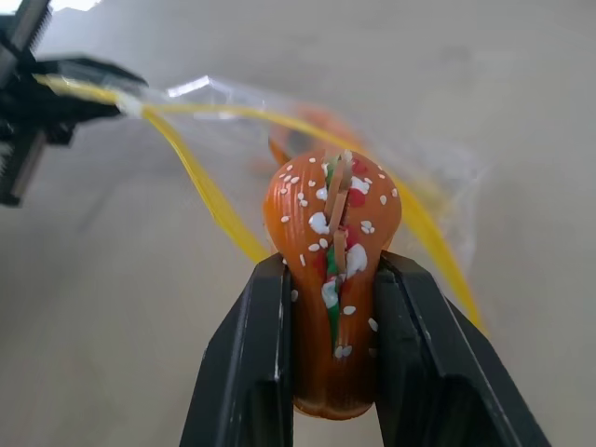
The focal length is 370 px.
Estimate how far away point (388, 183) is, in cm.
8.9
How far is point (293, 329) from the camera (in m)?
0.07
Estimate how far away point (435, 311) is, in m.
0.06
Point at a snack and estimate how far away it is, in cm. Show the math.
Pixel: (331, 209)
Edge pixels: (302, 411), (341, 153)
Apparent span = sqrt((341 - 302)^2 + (411 - 153)^2) = 261 px
True span: about 5.7 cm
Distance from the camera = focal length * true span / apparent span = 370 * 5.7 / 261 = 8.1 cm
